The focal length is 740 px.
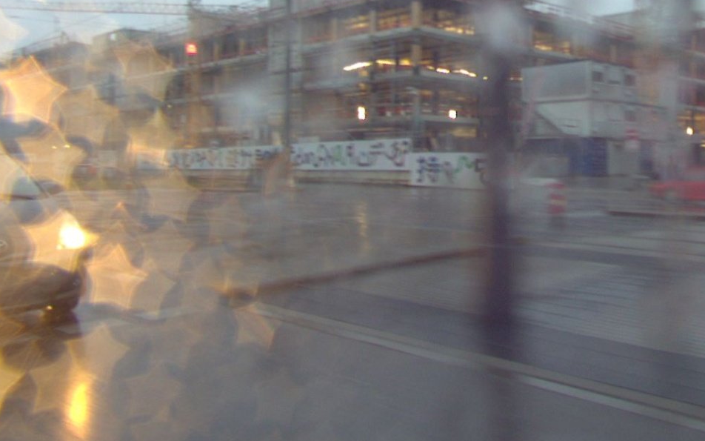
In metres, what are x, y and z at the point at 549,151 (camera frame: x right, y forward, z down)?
(15.02, 54.74, -5.04)

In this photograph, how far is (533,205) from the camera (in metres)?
14.0

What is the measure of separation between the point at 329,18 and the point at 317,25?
3437 mm

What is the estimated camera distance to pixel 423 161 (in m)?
45.8

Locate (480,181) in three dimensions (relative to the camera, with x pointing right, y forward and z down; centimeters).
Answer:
(738, 4194, -212)

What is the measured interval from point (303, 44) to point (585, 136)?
3244 centimetres

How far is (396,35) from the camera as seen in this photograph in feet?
206

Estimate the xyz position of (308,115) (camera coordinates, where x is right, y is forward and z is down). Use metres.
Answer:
(-4.30, 74.32, -10.18)

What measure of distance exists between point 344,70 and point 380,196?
3065 centimetres

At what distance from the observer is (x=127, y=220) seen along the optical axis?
30.8 meters

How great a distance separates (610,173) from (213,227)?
28.9 metres

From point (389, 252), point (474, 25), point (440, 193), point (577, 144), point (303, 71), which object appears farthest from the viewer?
point (303, 71)

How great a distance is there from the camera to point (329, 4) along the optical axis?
2732 inches

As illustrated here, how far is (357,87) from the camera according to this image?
67.1 metres

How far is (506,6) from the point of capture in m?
68.2

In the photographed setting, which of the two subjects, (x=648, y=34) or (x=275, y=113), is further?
(x=275, y=113)

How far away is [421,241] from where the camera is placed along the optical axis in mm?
10490

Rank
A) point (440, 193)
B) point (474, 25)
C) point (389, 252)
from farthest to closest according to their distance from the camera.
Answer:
point (474, 25) → point (440, 193) → point (389, 252)

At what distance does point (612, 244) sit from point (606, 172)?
45.3 metres

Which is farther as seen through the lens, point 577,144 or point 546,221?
point 577,144

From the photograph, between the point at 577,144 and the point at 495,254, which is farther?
the point at 577,144

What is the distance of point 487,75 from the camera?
67467 mm

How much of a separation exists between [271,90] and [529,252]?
2746 inches
